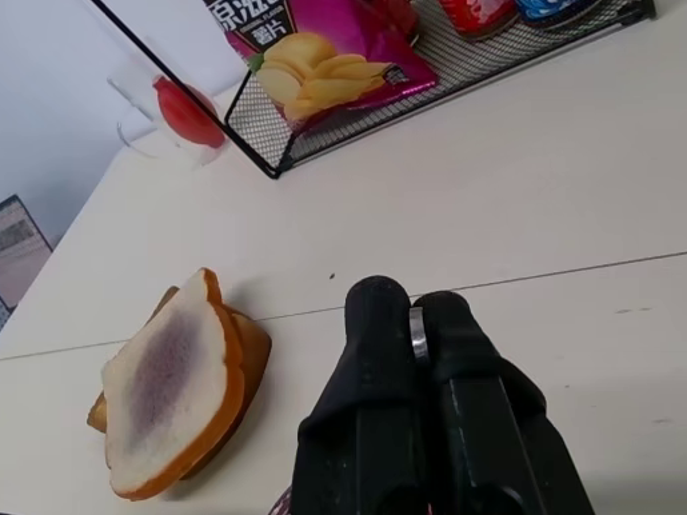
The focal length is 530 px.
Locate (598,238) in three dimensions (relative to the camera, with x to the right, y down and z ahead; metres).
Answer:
(0.114, -0.009, 0.232)

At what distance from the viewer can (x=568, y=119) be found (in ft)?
0.951

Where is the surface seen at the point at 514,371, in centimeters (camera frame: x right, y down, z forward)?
(2.3, 1.6, 7.1)

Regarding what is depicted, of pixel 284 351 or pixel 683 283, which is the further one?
pixel 284 351

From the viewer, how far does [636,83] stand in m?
0.276

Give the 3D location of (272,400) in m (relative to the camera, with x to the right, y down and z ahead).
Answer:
(-0.040, 0.081, 0.296)

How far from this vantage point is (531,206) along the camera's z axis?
268 mm

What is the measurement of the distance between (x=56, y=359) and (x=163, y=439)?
312 millimetres

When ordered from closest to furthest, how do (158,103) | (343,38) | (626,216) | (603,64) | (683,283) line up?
(683,283) → (626,216) → (603,64) → (343,38) → (158,103)

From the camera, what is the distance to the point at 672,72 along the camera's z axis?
0.266m

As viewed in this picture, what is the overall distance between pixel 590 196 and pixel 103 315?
457 mm

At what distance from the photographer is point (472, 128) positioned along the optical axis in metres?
0.337

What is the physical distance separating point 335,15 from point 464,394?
33.9 centimetres

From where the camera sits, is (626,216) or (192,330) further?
(192,330)

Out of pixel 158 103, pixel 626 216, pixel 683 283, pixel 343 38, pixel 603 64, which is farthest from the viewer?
pixel 158 103

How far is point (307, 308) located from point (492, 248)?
121 mm

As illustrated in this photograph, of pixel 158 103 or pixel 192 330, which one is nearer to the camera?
pixel 192 330

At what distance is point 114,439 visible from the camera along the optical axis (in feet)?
1.034

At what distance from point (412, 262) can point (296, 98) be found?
0.181 metres

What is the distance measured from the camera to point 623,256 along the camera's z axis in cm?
21.9

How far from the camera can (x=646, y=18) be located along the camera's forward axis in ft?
0.985

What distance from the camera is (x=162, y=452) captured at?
279 millimetres

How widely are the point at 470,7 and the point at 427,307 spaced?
33.5 cm
